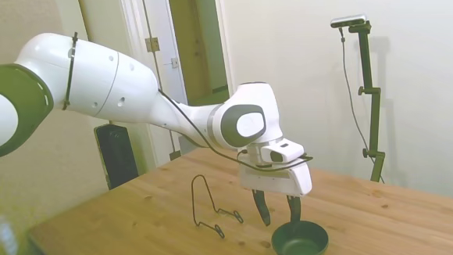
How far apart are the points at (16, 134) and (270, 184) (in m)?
0.495
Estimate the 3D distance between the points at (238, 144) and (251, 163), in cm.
14.3
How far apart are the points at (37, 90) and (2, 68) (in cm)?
4.1
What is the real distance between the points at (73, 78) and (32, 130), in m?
0.086
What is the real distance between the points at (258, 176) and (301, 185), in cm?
12.2
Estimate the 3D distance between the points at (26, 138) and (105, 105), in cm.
11.1
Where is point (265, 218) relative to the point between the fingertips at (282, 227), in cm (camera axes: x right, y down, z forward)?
-3.8, -1.3, 2.1
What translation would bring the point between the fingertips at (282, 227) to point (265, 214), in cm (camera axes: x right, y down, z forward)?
-4.0, -2.3, 2.0
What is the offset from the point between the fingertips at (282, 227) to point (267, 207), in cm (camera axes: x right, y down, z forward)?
-3.4, -3.8, 2.7
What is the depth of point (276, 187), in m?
0.694
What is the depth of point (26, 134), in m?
0.361
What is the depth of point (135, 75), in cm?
46.9
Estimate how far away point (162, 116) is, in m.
0.618
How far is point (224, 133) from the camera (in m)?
0.597
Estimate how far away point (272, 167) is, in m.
0.692
